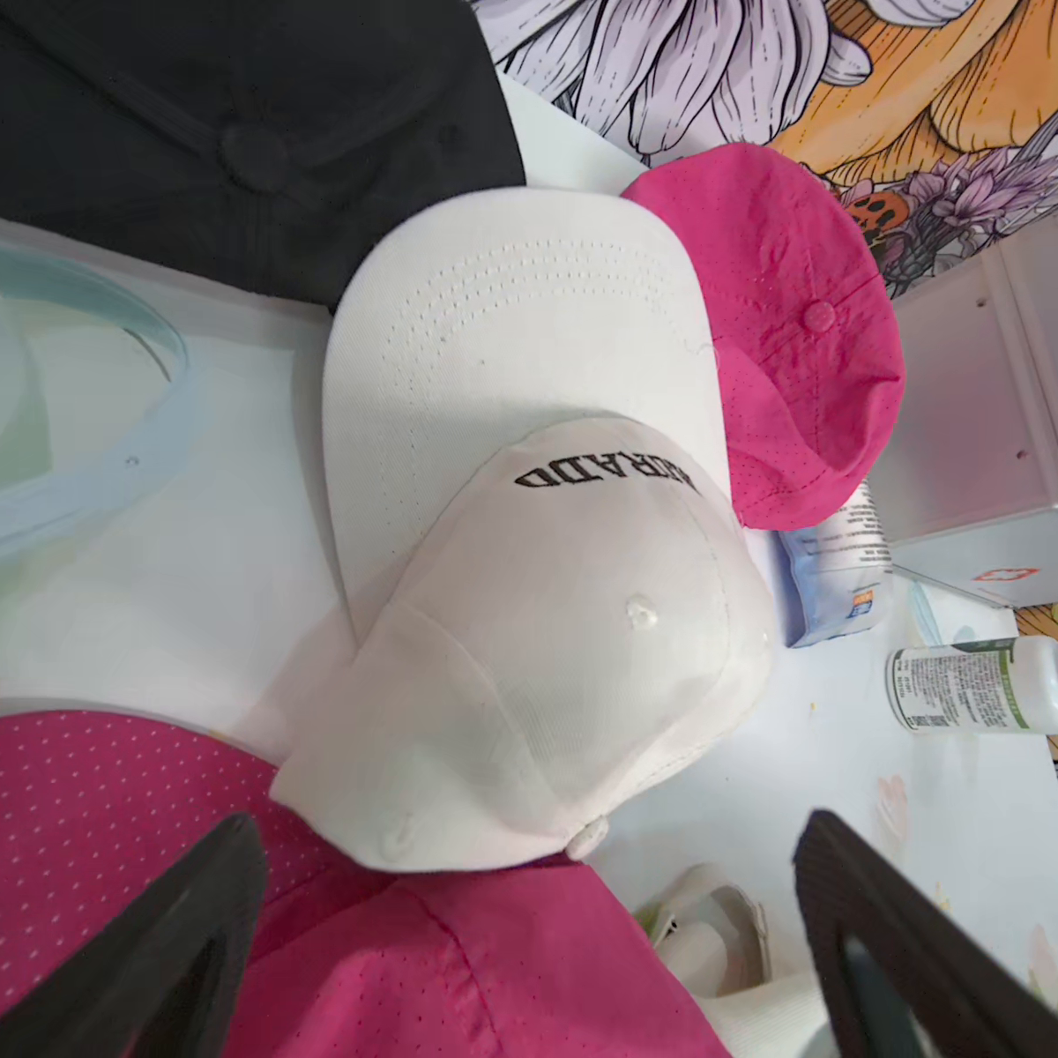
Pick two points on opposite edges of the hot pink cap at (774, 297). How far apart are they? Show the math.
Physical size ≈ 19.1 cm
Edge pixels: (721, 147), (846, 500)
Size in the image = √((846 - 721)² + (500 - 147)²) = 374 px
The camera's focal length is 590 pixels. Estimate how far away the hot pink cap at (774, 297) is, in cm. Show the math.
Distance = focal length × physical size / size in the image = 590 × 19.1 / 374 = 30.1 cm
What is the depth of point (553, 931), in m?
0.142
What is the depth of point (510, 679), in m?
0.132
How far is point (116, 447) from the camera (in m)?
0.172
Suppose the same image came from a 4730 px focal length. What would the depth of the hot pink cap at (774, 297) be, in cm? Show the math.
Distance = focal length × physical size / size in the image = 4730 × 19.1 / 374 = 241.6 cm
